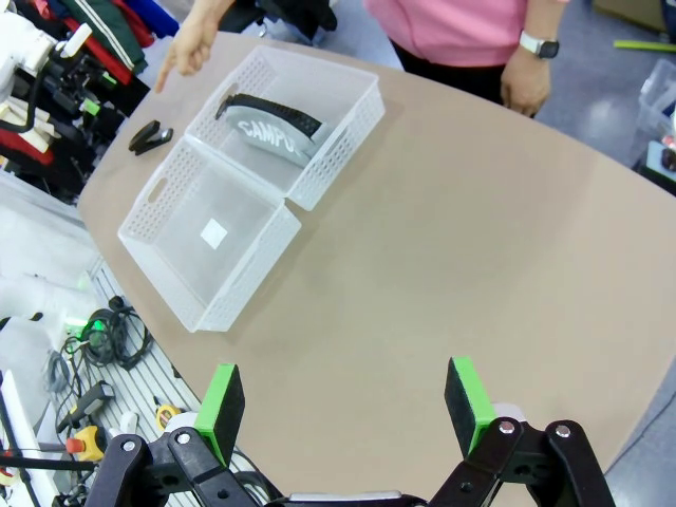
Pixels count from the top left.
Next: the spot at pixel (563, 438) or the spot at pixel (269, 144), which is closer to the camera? spot at pixel (563, 438)
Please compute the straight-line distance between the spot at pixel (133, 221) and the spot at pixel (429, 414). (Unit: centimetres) 56.9
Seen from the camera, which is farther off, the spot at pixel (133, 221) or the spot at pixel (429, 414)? spot at pixel (133, 221)
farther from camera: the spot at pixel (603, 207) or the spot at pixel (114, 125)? spot at pixel (114, 125)
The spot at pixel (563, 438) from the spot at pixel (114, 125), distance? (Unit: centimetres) 367.1
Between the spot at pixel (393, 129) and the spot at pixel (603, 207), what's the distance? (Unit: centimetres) 31.0
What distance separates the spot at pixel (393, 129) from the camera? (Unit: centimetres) 53.3
